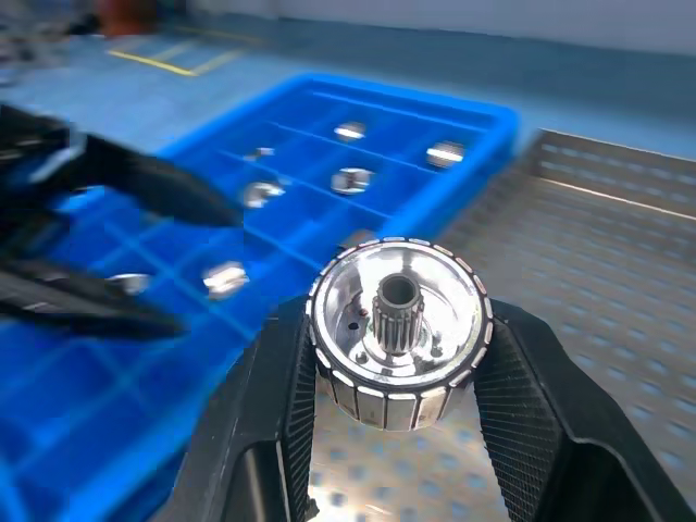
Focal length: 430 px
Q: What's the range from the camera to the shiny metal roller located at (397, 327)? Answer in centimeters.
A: 7.9 centimeters
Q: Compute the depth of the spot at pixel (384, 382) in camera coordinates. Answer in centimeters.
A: 7.7 centimeters
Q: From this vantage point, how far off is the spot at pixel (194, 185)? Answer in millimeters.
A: 191 millimeters
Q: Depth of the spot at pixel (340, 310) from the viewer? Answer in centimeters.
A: 8.8 centimeters
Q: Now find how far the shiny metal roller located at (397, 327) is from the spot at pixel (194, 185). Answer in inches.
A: 5.6 inches
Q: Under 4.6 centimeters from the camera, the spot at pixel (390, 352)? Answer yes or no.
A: no
